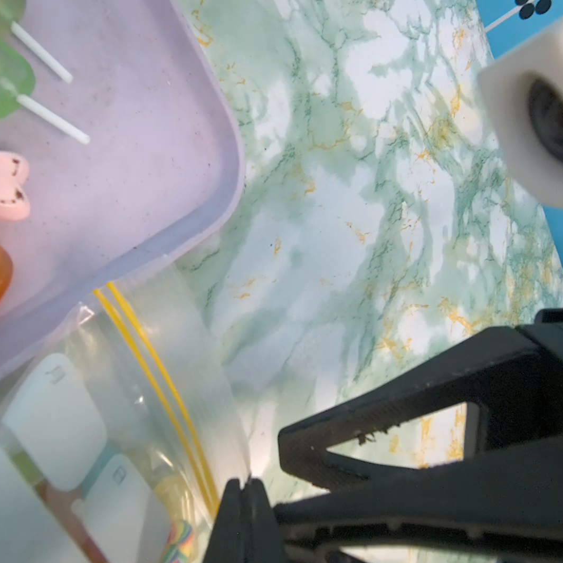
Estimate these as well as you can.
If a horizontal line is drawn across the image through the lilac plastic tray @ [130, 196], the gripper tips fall below it.
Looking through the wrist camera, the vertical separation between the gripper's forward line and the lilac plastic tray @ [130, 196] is 61 millimeters up.
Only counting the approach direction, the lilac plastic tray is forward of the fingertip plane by 66 millimeters.
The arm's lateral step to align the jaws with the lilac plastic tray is 38 millimeters to the left.
